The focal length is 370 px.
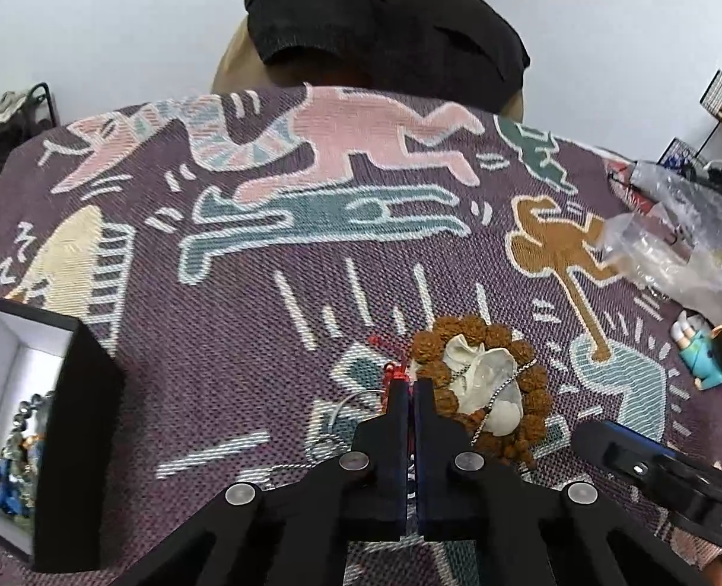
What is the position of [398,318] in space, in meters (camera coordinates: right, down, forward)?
(0.024, 0.016, 0.229)

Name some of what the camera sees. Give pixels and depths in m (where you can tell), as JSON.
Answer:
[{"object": "white pouch", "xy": [484, 377], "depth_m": 0.193}, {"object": "brown bead bracelet", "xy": [529, 403]}, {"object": "patterned purple cloth", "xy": [298, 332], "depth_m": 0.212}, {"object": "black jewelry box", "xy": [19, 415]}, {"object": "clear plastic bag", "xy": [701, 249]}]

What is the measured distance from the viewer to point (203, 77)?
1.279 m

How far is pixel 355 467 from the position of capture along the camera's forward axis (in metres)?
0.078

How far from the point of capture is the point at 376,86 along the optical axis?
51.0cm

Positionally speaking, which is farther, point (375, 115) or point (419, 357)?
point (375, 115)

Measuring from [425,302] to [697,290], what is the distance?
0.261 metres

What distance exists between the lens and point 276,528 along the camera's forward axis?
6.6 cm

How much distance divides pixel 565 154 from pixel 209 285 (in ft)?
1.486

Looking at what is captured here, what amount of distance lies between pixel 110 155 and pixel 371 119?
0.269 meters

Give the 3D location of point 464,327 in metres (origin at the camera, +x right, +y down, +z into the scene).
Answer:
(0.061, 0.021, 0.209)

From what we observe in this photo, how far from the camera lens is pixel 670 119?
57.7cm

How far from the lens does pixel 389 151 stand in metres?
0.342

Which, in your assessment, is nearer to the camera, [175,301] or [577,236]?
[175,301]

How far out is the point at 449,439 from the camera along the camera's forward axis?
86 mm

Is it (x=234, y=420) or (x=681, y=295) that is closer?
(x=234, y=420)

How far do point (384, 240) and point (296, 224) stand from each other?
66 mm

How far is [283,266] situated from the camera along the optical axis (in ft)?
0.785
